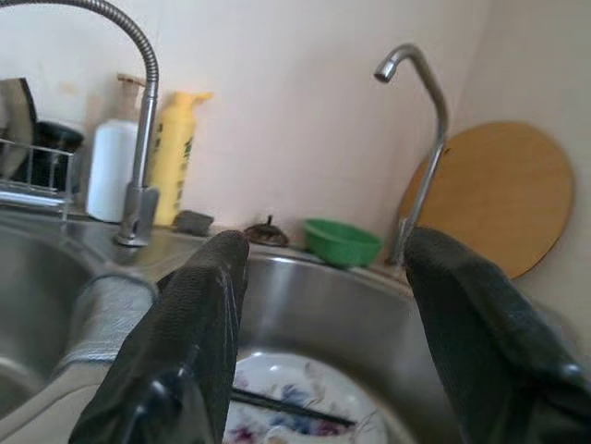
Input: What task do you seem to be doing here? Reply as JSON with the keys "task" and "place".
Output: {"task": "washing or picking up dishes", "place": "kitchen sink"}
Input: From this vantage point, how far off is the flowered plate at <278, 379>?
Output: 47.7 centimeters
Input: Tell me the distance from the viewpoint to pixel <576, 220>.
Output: 48.1 centimeters
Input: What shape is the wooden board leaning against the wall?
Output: The wooden board is round.
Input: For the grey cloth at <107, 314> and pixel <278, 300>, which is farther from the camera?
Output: pixel <278, 300>
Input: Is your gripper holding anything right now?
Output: No, your gripper's fingers are open and nothing appears to be held between them.
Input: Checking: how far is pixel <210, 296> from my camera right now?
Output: 6.7 centimeters
